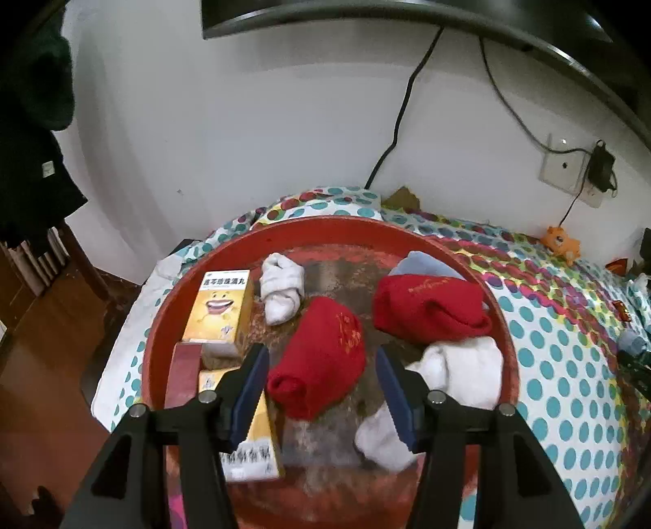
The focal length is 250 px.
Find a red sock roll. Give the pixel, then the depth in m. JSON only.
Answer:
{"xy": [322, 358], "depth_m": 0.157}

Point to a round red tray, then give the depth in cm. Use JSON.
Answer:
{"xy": [163, 326], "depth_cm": 19.2}

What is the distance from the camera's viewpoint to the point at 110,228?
0.738m

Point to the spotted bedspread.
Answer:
[570,366]

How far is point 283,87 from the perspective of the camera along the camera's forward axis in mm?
299

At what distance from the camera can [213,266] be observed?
254mm

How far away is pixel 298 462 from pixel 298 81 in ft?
1.492

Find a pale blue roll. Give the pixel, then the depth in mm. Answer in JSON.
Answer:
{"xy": [423, 265], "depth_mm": 218}

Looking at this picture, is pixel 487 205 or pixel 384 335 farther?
pixel 487 205

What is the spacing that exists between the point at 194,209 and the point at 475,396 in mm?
635

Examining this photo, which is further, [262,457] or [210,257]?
[210,257]

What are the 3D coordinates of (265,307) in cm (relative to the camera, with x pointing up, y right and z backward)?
(-2.5, -5.3, -23.0)

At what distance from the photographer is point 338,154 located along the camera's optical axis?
0.363 metres

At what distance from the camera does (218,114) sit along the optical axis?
354 millimetres

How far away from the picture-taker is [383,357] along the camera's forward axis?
0.343 ft

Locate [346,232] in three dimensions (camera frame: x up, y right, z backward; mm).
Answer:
(59, 31, -303)

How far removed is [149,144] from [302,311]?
0.563 m

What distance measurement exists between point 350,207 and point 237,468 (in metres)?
0.322

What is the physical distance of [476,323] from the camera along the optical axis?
0.148 m

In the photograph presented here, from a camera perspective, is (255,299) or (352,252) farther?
(352,252)

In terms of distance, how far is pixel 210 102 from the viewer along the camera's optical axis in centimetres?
33.7
